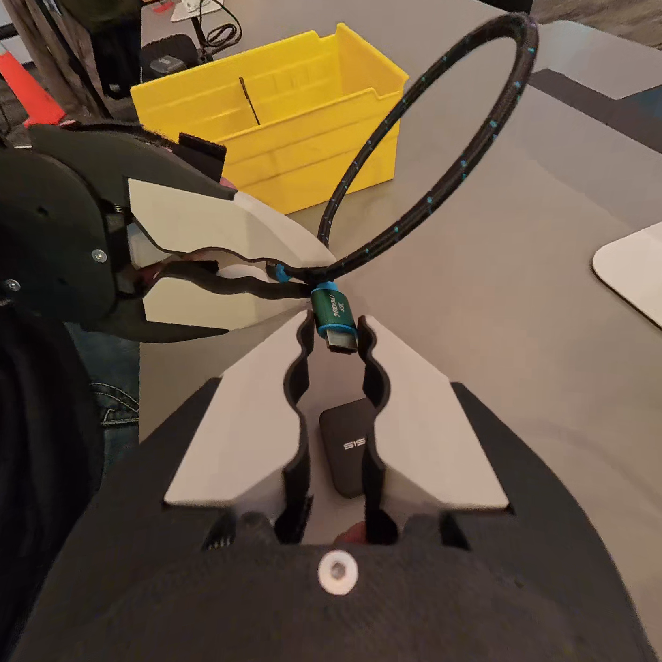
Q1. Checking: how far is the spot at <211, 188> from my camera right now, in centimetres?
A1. 14 cm

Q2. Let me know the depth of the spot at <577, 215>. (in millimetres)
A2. 323 mm

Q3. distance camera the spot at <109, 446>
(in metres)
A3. 0.28 m

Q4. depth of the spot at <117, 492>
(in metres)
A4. 0.06 m

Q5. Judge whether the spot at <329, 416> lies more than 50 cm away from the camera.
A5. no

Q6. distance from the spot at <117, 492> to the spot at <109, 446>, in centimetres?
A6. 27 cm

